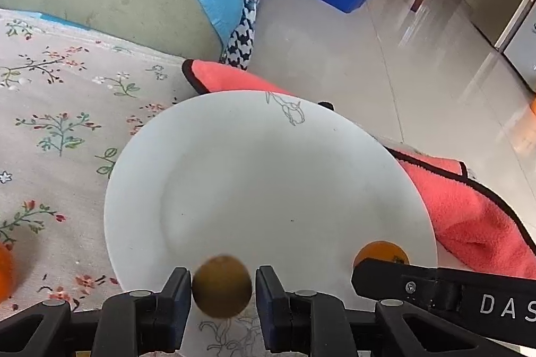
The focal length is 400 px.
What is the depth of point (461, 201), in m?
0.251
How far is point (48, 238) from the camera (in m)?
0.194
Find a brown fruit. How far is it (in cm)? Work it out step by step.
Location: (223, 285)
Endpoints: (222, 255), (222, 319)
Apparent size = 319 - 255 = 64 px
Physical size ≈ 2.3 cm
Distance from the camera = focal length * physical size / apparent size = 400 * 2.3 / 64 = 14.4 cm
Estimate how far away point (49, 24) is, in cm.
32.7
